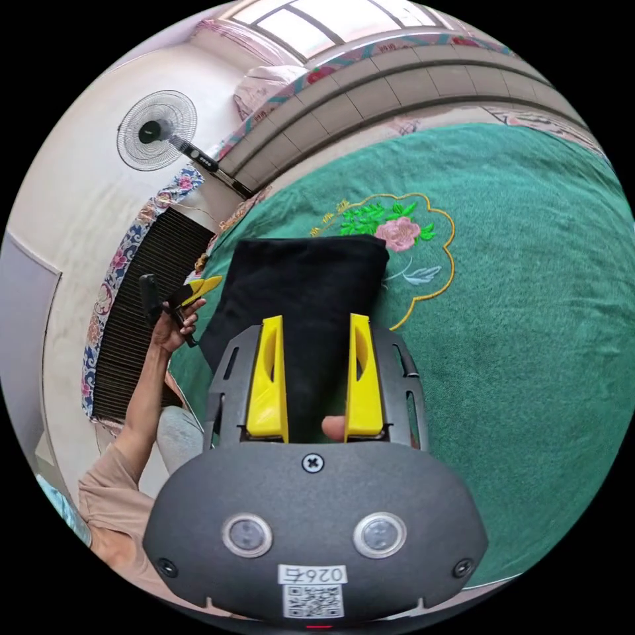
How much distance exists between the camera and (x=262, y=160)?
8.111ft

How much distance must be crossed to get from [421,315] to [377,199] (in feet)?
1.93

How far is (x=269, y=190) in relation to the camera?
1.76 meters

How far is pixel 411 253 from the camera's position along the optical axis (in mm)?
531

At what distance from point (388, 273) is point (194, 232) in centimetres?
340.2

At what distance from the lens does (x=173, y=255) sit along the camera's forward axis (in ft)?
7.75

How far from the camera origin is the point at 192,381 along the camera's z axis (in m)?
1.27

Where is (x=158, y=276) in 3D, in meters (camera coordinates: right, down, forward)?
(-2.446, -0.735, 2.193)

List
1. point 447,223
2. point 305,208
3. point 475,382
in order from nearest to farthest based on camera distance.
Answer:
point 475,382 < point 447,223 < point 305,208

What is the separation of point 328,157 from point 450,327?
1667mm

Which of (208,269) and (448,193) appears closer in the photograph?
(448,193)

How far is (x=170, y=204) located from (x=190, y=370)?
290.9 cm

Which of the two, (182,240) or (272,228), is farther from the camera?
(182,240)

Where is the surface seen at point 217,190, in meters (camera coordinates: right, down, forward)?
(-2.010, -2.688, 2.868)

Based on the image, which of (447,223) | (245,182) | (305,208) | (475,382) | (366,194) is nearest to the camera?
(475,382)

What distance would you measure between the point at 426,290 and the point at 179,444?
1473 mm

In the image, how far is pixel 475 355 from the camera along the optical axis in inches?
13.48

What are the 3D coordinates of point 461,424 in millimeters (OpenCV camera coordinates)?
(338, 235, 315)

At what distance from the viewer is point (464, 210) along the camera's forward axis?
1.423 ft

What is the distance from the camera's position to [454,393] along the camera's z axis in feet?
1.15

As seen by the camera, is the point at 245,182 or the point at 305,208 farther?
the point at 245,182

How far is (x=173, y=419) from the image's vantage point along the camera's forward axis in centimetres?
88.9

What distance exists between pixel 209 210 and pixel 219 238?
1398 millimetres
